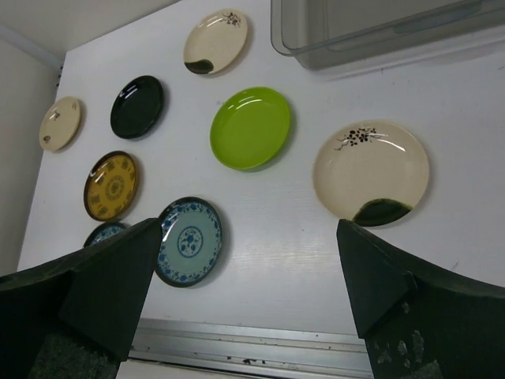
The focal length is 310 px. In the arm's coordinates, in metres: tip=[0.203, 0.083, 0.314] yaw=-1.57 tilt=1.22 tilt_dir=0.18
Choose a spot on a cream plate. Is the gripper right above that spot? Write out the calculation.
Cream plate: pixel (371, 174)
Spot straight below the gripper: (358, 265)
Gap right in the image ≈ 0.028 m
Gap up in the image ≈ 0.123 m
Image right, in the arm's axes = (cos(yaw), sin(yaw)) = (cos(-1.57), sin(-1.57)) = (0.001, -1.000)
Image up, in the arm's axes = (-sin(yaw), cos(yaw)) = (1.000, 0.001)
Move = gap right * image right + gap up * image up = 0.028 * (0.001, -1.000) + 0.123 * (1.000, 0.001) = (0.123, -0.028) m
Target = tip + move = (0.203, 0.083) + (0.123, -0.028) = (0.326, 0.055) m
Length of the move = sqrt(0.123^2 + (-0.028)^2) = 0.126 m
Lined up (within 0.02 m)? 0.126 >= 0.02, so no
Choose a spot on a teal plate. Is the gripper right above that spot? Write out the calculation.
Teal plate: pixel (192, 228)
Spot straight below the gripper: (358, 265)
Gap right in the image ≈ -0.269 m
Gap up in the image ≈ 0.067 m
Image right, in the arm's axes = (cos(yaw), sin(yaw)) = (cos(-1.57), sin(-1.57)) = (0.001, -1.000)
Image up, in the arm's axes = (-sin(yaw), cos(yaw)) = (1.000, 0.001)
Move = gap right * image right + gap up * image up = -0.269 * (0.001, -1.000) + 0.067 * (1.000, 0.001) = (0.067, 0.269) m
Target = tip + move = (0.203, 0.083) + (0.067, 0.269) = (0.270, 0.352) m
Length of the move = sqrt(0.067^2 + 0.269^2) = 0.277 m
Lined up (within 0.02 m)? 0.277 >= 0.02, so no
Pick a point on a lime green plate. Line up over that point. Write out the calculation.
Lime green plate: pixel (249, 130)
Spot straight below the gripper: (358, 265)
Gap right in the image ≈ -0.161 m
Gap up in the image ≈ 0.230 m
Image right, in the arm's axes = (cos(yaw), sin(yaw)) = (cos(-1.57), sin(-1.57)) = (0.001, -1.000)
Image up, in the arm's axes = (-sin(yaw), cos(yaw)) = (1.000, 0.001)
Move = gap right * image right + gap up * image up = -0.161 * (0.001, -1.000) + 0.230 * (1.000, 0.001) = (0.230, 0.161) m
Target = tip + move = (0.203, 0.083) + (0.230, 0.161) = (0.433, 0.244) m
Length of the move = sqrt(0.230^2 + 0.161^2) = 0.281 m
Lined up to begin with (within 0.02 m)? 0.281 >= 0.02, so no
